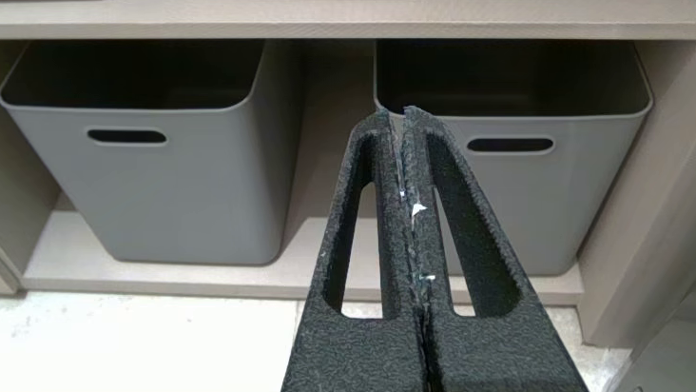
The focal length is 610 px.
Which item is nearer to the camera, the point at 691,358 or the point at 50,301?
the point at 691,358

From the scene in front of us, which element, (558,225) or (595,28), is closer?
(595,28)

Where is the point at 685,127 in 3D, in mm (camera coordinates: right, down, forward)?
(280, -58, 508)

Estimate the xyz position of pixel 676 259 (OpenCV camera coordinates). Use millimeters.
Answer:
(323, 62, 611)

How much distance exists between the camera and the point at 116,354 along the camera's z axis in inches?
31.21

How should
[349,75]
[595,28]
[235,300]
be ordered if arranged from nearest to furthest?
[595,28] → [235,300] → [349,75]

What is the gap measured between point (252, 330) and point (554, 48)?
1.798 ft

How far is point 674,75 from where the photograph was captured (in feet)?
1.719

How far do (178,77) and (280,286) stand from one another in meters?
0.341

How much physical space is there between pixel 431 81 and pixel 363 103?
0.144 m

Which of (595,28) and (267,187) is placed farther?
(267,187)

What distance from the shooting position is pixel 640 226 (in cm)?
60.6

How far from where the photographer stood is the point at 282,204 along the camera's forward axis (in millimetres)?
788

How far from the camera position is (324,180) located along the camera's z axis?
0.901m

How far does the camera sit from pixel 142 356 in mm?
790

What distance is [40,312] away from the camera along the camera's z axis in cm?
83.2

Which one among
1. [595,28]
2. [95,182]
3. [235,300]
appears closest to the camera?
[595,28]

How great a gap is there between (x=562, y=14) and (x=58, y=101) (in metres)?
0.528

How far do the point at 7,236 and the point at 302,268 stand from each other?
0.376 meters

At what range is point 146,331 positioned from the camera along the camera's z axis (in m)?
0.810

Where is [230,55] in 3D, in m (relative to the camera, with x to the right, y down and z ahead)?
(-0.166, -0.197, 0.851)

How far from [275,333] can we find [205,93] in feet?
1.185

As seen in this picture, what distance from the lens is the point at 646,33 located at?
0.469 metres
